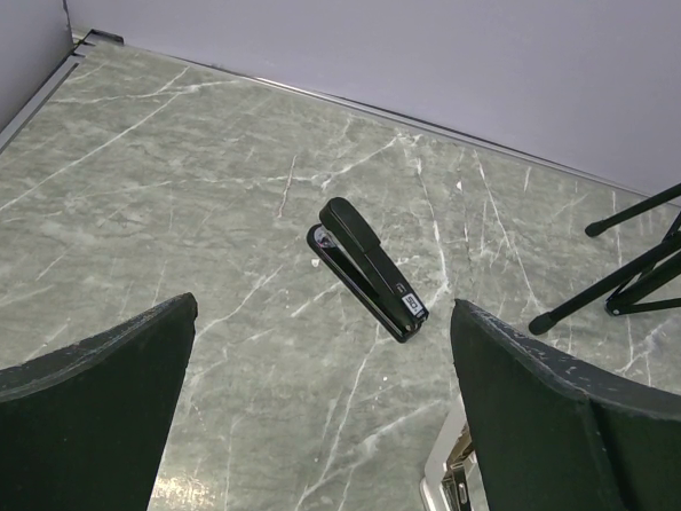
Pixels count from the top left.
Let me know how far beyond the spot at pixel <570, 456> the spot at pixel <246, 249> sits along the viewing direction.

approximately 377 millimeters

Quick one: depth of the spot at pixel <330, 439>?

approximately 361 millimeters

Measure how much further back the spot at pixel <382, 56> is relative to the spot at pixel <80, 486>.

approximately 520 millimeters

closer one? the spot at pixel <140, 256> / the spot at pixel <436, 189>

the spot at pixel <140, 256>

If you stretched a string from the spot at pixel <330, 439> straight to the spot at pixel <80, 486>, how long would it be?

approximately 299 millimeters

